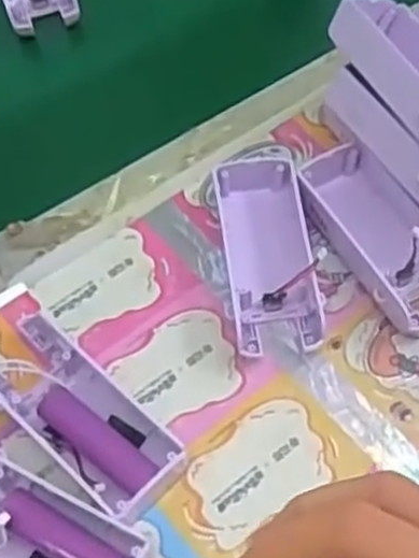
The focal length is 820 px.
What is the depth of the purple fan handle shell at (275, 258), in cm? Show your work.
Opposite edges: (275, 157), (304, 350)
Physical size ~ 10.3 cm
Size in the image = sqrt((304 - 275)**2 + (350 - 157)**2) = 195 px
Depth = focal length * physical size / size in the image = 820 * 10.3 / 195 = 43.3 cm
